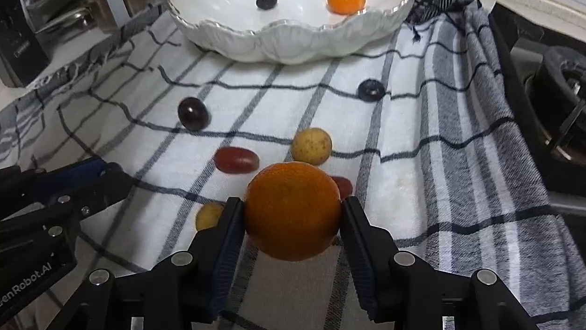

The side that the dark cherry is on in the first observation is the left.
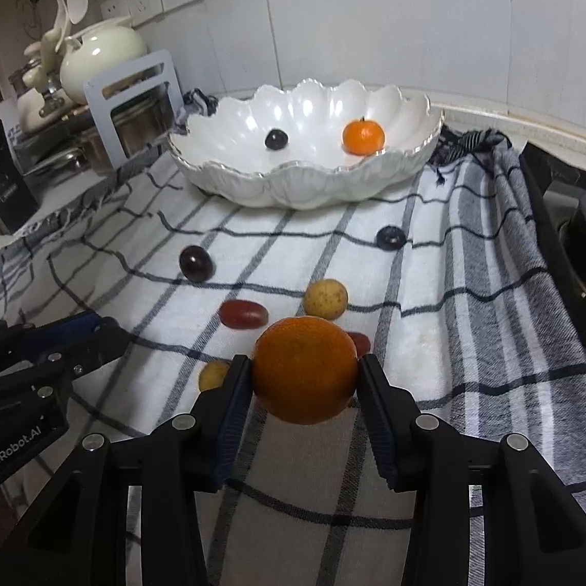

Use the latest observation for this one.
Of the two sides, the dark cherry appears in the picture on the left.
